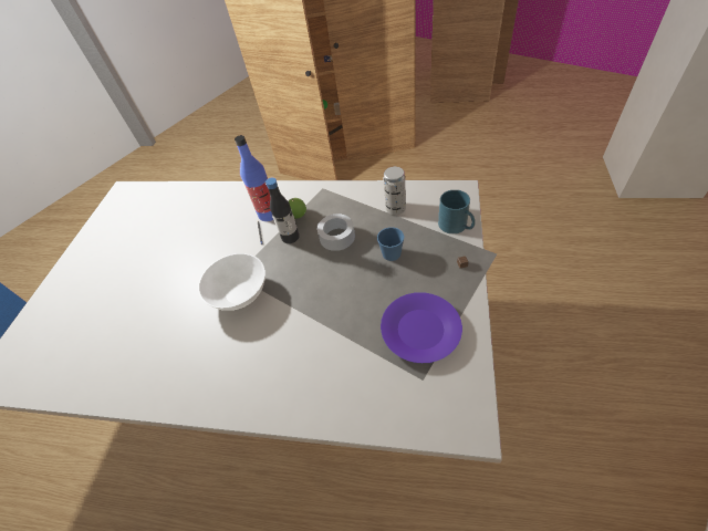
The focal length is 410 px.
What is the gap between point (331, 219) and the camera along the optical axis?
1.28 m

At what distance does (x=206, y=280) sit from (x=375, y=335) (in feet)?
1.70

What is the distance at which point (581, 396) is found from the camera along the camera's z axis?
5.216 ft

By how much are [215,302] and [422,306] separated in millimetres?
580

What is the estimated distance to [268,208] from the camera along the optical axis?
1.34 metres

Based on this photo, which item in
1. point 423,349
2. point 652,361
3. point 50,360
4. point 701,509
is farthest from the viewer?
point 652,361

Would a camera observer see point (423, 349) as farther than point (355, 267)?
No

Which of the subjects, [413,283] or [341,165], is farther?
[341,165]

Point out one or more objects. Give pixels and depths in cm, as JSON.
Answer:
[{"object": "bottle", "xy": [282, 214], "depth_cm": 120.3}, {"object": "bowl", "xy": [231, 281], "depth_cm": 122.3}, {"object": "plate", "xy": [420, 328], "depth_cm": 105.5}]

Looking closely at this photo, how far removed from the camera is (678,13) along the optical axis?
1.72m

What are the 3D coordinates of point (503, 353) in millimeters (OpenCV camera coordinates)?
(639, 375, 1736)

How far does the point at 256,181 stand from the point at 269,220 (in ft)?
0.54

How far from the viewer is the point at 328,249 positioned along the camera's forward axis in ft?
4.16

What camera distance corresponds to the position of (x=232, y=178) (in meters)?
2.72

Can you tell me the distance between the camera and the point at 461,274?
115.0 cm

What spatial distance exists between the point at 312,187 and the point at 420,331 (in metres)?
0.69

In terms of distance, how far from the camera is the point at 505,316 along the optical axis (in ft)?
6.05

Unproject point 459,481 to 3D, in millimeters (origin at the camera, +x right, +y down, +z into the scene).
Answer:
(377, 772, 1455)
